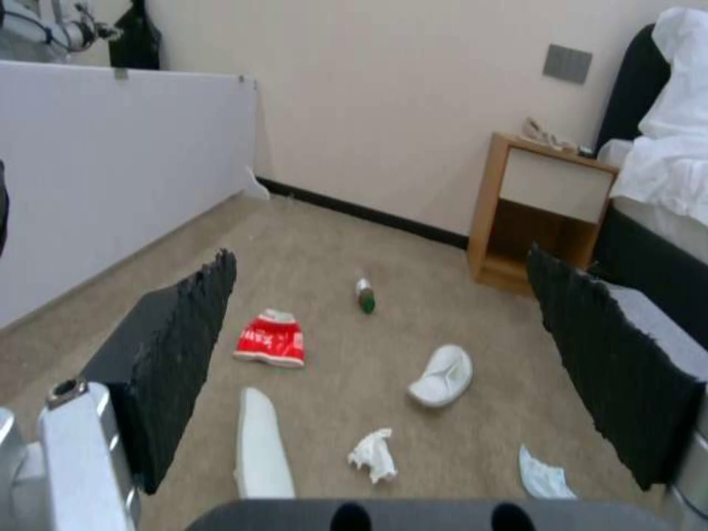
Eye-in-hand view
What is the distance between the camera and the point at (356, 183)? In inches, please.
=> ~68.7 inches.
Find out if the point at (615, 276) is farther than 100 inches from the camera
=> Nope.
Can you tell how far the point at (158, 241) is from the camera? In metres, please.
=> ~1.200 metres.
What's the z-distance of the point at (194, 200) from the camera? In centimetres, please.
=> ~134.2 centimetres.
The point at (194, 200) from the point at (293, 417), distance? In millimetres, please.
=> ~876 millimetres.
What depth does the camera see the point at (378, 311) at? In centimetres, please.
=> ~113.2 centimetres.
